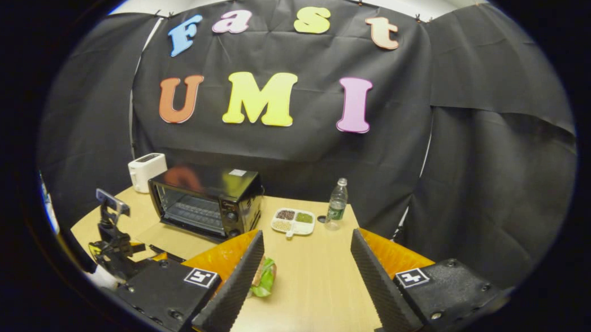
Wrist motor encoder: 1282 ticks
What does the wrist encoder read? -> The wrist motor encoder reads 1282 ticks.
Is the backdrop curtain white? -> No, the curtain is black.
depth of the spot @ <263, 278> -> 0.297 metres
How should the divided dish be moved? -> Keep it level to avoid spilling
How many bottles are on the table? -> Just one
